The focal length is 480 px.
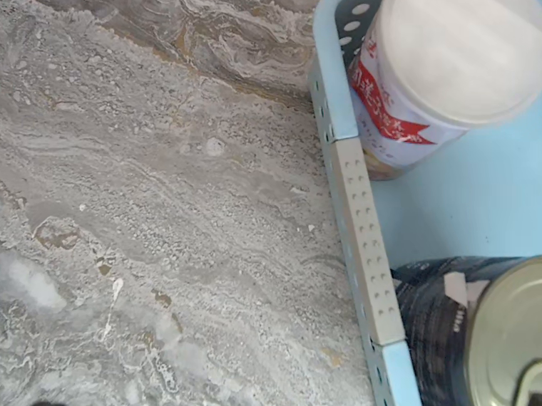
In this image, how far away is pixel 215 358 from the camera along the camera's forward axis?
264mm

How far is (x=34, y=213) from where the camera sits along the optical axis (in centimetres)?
26.0

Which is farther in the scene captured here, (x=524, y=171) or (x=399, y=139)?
(x=524, y=171)

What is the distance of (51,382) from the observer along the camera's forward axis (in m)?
0.26

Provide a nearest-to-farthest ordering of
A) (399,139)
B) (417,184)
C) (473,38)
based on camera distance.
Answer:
(473,38)
(399,139)
(417,184)

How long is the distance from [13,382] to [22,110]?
0.422 ft

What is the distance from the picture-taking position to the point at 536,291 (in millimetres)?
174

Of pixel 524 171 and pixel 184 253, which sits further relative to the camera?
pixel 524 171

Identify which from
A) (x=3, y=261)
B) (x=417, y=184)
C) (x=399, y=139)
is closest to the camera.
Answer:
(x=399, y=139)

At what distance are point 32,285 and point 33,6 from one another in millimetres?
143

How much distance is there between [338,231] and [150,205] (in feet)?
0.34

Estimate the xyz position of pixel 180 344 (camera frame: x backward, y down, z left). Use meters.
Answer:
(-0.263, 0.067, 0.046)

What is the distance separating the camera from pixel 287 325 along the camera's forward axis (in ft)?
0.88

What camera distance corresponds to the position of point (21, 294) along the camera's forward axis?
25.6 centimetres

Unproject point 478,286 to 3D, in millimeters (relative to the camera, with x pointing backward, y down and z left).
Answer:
(-179, 28, -78)

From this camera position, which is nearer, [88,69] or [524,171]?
[88,69]

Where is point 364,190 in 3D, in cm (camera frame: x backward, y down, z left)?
(-19.5, -0.5, -3.9)

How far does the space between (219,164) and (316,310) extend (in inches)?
3.65

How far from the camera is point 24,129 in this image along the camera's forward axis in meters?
0.26

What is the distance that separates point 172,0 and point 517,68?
0.20 metres

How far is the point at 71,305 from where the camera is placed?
0.26m

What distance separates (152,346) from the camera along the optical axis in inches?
10.29

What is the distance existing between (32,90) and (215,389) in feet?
0.59
